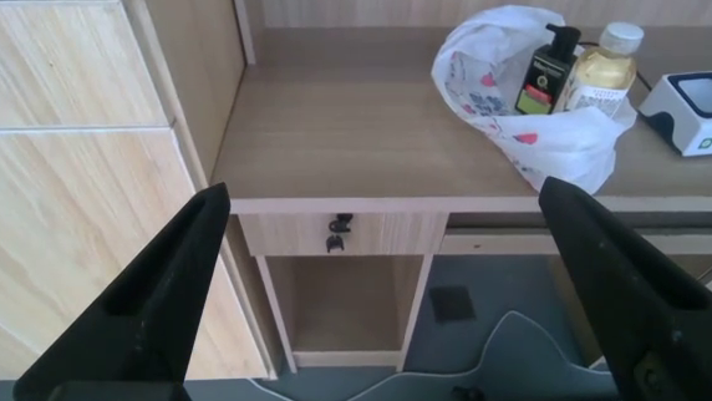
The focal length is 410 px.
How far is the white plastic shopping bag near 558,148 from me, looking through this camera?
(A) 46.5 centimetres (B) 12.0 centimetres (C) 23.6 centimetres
(A) 46.5 centimetres
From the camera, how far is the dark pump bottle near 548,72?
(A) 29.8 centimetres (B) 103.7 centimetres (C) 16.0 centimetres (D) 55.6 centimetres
(D) 55.6 centimetres
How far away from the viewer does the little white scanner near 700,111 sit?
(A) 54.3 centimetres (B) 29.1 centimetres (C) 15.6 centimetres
(A) 54.3 centimetres
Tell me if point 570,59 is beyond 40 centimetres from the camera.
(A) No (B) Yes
(B) Yes
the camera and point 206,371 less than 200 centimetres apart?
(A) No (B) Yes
(B) Yes
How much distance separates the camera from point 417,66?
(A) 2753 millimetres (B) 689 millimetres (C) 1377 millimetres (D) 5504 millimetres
(B) 689 millimetres
